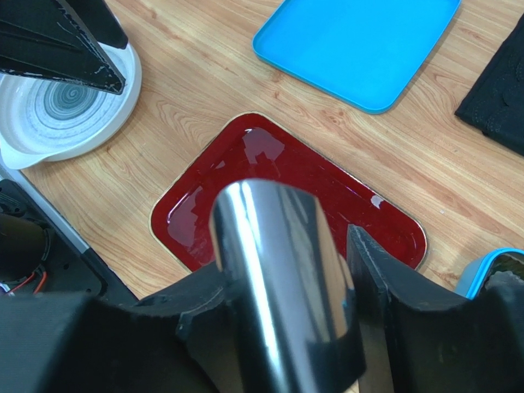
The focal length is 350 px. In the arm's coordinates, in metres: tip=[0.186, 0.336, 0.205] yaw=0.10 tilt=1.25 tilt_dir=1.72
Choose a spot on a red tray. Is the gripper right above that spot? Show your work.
Red tray: pixel (254, 150)
Spot straight below the gripper: (339, 286)
Gap right in the image ≈ -0.084 m
Gap up in the image ≈ 0.142 m
Image right, in the arm's axes = (cos(yaw), sin(yaw)) = (cos(0.10), sin(0.10)) = (0.995, 0.100)
Image up, in the arm's axes = (-sin(yaw), cos(yaw)) = (-0.100, 0.995)
Move = gap right · image right + gap up · image up = -0.084 · (0.995, 0.100) + 0.142 · (-0.100, 0.995) = (-0.098, 0.133) m
Target = tip + move = (0.186, 0.336) + (-0.098, 0.133) = (0.088, 0.469) m
Distance to move = √((-0.098)² + 0.133²) = 0.165 m
Lined up (within 0.02 m)? 0.165 ≥ 0.02, so no
